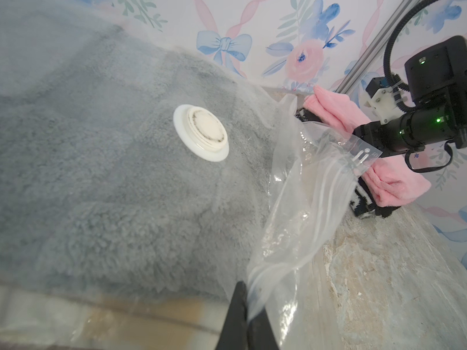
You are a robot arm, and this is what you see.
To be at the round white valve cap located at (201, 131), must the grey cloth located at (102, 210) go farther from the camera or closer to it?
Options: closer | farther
farther
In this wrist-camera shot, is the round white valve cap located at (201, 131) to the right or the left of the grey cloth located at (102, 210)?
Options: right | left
right
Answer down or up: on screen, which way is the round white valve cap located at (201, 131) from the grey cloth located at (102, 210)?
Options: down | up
up
